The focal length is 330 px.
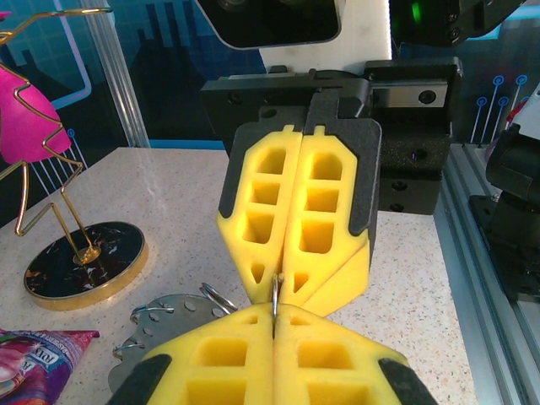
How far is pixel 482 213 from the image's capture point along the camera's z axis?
1.546 ft

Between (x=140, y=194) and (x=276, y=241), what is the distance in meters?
0.568

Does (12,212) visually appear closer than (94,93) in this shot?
Yes

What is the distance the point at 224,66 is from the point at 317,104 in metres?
0.669

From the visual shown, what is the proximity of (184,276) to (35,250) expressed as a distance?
262 mm

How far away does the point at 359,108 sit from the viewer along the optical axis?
11.1 cm

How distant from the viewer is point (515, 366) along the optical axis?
0.297 m

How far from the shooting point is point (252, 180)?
0.367 ft

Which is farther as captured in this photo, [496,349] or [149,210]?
[149,210]

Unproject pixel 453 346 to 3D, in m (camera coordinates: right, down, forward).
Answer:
(0.178, 0.140, 0.315)

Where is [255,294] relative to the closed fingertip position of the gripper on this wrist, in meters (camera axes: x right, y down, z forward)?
(-0.006, -0.006, 0.006)

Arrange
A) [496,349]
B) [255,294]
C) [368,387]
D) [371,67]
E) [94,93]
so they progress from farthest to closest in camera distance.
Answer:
[94,93] → [496,349] → [371,67] → [255,294] → [368,387]

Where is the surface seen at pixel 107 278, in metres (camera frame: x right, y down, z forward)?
(-0.203, 0.096, 0.407)

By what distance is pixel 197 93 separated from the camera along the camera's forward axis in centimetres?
77.1

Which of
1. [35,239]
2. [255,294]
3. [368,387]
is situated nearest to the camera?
[368,387]

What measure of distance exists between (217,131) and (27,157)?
394 mm

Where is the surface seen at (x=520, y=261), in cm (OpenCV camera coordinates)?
(29.7, 7.0, 38.6)

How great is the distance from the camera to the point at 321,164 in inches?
4.38

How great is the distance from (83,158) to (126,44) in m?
0.278

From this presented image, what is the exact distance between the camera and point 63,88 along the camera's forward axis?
663mm

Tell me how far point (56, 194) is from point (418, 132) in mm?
706

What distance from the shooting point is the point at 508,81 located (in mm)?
592

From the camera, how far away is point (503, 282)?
367 millimetres

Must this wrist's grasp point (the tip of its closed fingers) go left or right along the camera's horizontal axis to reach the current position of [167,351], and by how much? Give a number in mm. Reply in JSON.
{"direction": "left", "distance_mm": 22}

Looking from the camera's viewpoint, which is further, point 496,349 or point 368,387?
point 496,349

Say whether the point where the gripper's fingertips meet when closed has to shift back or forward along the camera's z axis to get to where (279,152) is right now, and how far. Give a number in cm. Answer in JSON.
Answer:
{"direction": "forward", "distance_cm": 2.1}

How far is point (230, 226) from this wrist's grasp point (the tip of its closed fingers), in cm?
3.4
